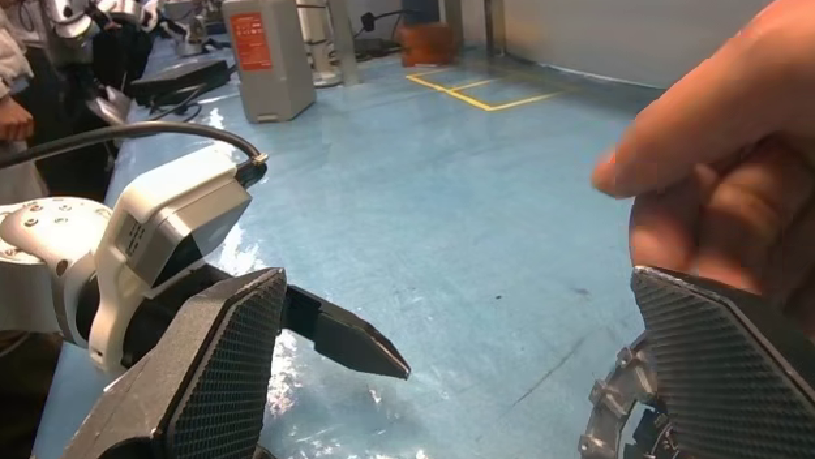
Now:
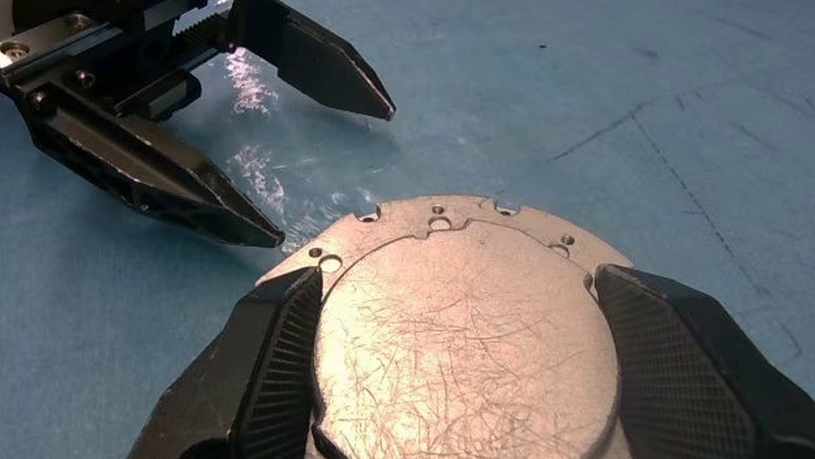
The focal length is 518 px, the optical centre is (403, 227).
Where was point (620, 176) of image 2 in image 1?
[571, 409]
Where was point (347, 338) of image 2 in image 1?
out of view
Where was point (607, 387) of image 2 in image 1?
out of view
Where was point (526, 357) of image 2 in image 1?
out of view
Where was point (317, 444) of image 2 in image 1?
out of view
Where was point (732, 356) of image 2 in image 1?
on the gripper
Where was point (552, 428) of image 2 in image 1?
out of view
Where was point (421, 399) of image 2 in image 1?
out of view
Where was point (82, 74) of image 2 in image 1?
hidden
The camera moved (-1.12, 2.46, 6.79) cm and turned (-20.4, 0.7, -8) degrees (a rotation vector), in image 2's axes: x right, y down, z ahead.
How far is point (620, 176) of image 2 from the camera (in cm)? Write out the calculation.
Match in image 1: (571, 409)
Lens distortion: small
Corrected for the turn = (571, 409) rotated by (20.4, -0.7, 8) degrees = (541, 237)
Disparity in x = 541 - 620 = -79 px
Pixels from centre = 541 - 403 = 138 px
Depth = (focal length · move right - pixels from centre · move ahead) / disparity = (518 · (-1.12) - 138 · 6.79) / (-79) = (-580.16 - 937.02) / (-79) = -1517.18 / (-79) = 19.2 cm
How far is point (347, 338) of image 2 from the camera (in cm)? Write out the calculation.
Match in image 1: out of view, so can't triangulate
Estimated depth ≈ 9.7 cm
